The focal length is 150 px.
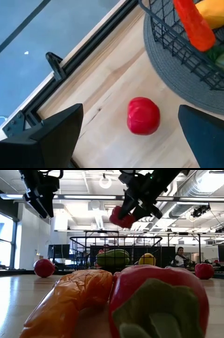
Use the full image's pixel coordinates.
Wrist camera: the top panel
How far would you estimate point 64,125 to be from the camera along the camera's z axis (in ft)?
0.252

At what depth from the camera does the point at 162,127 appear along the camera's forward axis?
0.994 feet

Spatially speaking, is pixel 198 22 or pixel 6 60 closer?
pixel 198 22

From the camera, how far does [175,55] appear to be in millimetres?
322

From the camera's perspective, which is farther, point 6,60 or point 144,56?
point 6,60

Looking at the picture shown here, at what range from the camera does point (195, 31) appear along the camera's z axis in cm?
27.1

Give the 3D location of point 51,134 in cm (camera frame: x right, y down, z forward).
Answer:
(-2.6, 2.2, 6.6)

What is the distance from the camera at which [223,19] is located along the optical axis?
0.273m

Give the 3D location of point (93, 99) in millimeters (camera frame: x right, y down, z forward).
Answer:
(-43, 37, 362)

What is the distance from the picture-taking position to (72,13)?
5.107ft

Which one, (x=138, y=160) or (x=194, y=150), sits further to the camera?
(x=138, y=160)

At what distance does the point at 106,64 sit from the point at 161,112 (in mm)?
164

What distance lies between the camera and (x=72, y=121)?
0.085m

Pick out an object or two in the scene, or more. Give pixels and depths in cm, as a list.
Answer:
- red tomato [144,115]: 25.6 cm

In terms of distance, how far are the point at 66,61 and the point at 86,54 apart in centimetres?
5.1

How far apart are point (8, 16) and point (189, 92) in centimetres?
216.8

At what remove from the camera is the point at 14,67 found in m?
1.622

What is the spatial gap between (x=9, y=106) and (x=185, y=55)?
1722 millimetres
